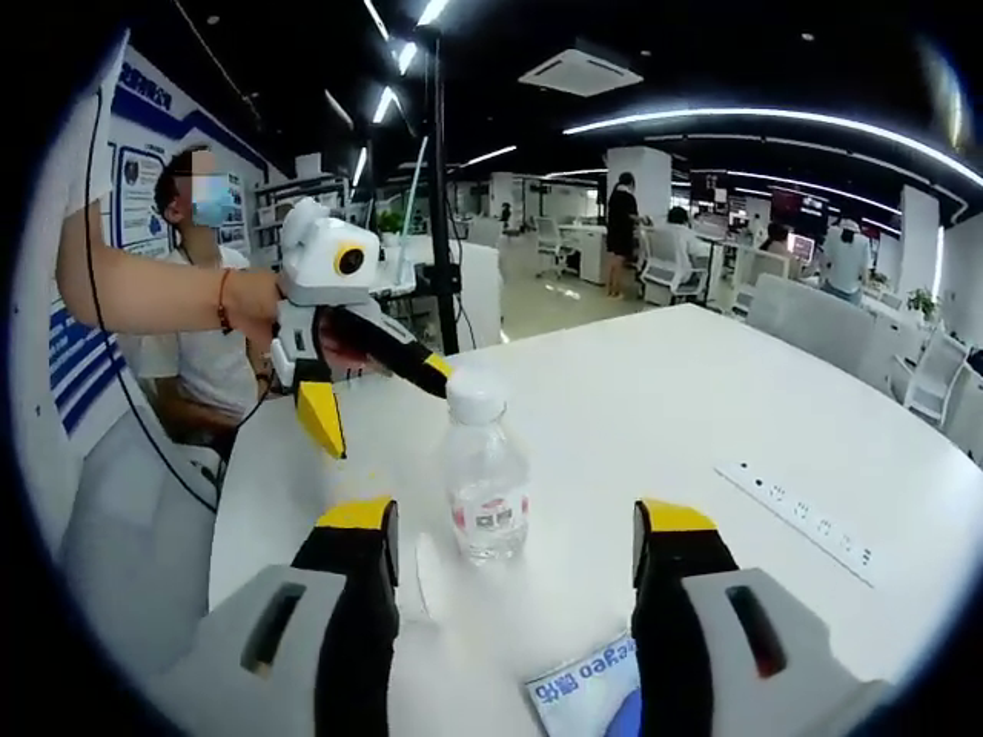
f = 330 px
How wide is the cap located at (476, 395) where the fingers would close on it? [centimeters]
Around 3.0 centimeters.

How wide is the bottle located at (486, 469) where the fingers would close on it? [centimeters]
Around 5.0 centimeters.

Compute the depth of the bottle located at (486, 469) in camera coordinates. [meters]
Around 0.175 meters.

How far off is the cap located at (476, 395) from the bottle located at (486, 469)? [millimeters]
Around 45 millimeters.

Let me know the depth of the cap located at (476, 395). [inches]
Around 6.4 inches.

